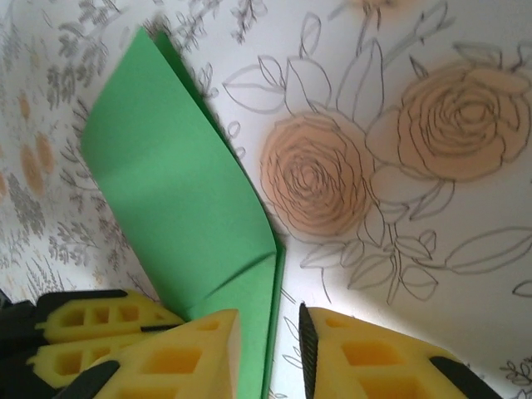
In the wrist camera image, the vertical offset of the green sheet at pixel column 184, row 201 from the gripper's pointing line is 1 cm up.
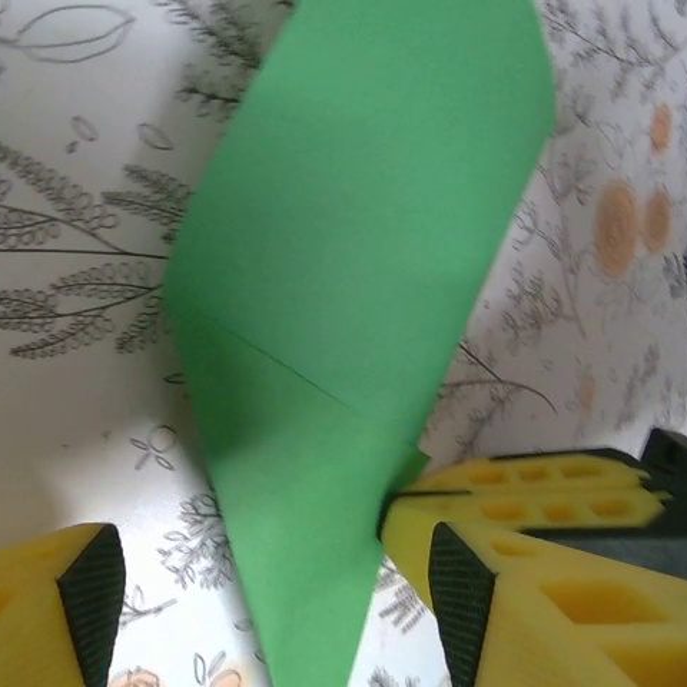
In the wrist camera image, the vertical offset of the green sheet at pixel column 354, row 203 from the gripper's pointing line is 5 cm up.
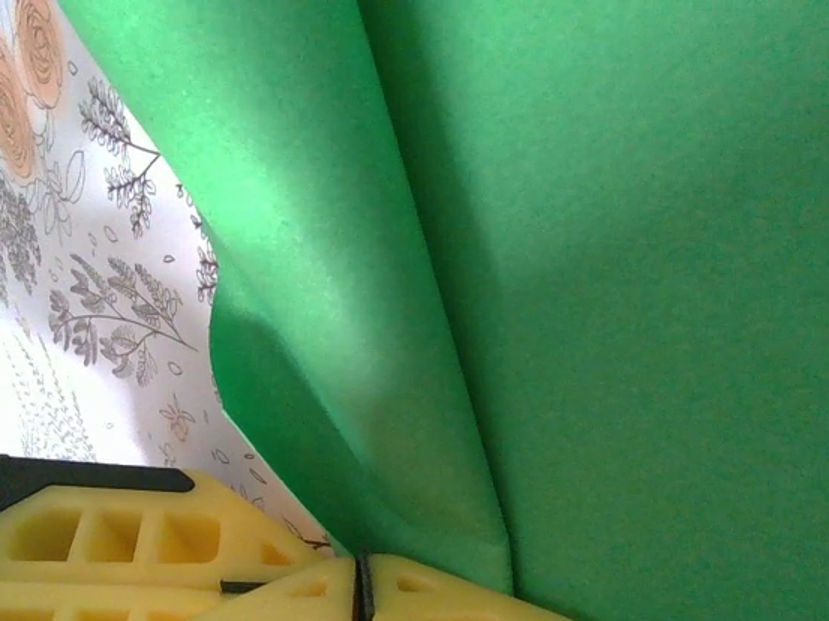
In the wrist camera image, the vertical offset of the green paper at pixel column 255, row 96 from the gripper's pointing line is 7 cm up.
